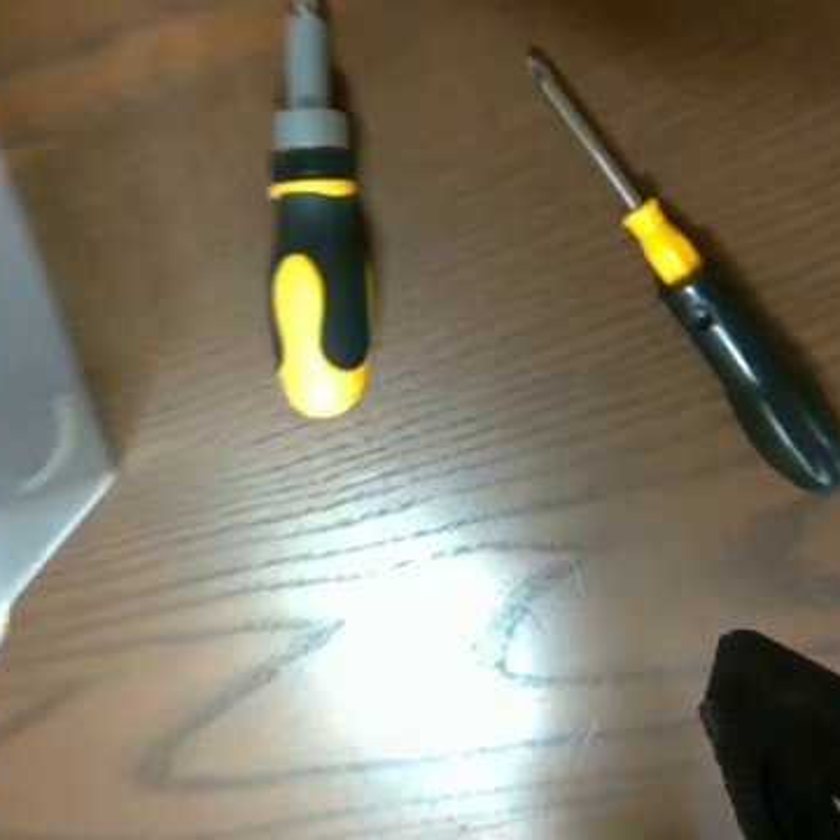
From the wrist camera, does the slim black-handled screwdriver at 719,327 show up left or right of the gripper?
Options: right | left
right

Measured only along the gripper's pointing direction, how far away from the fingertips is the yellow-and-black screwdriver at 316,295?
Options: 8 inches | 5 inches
5 inches

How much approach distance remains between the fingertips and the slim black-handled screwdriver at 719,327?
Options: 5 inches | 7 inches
5 inches

